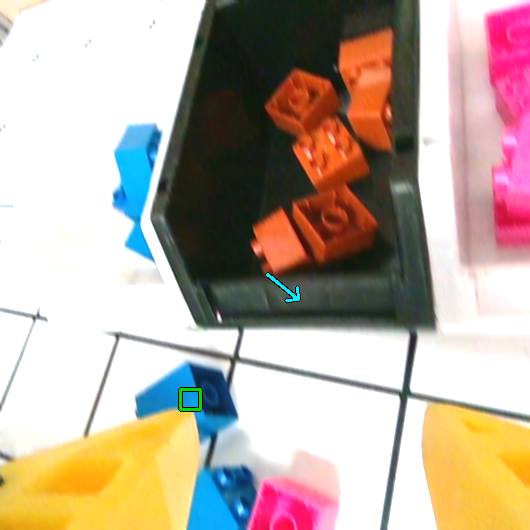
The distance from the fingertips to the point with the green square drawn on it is 14 cm.
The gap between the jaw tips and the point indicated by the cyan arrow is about 11 cm.
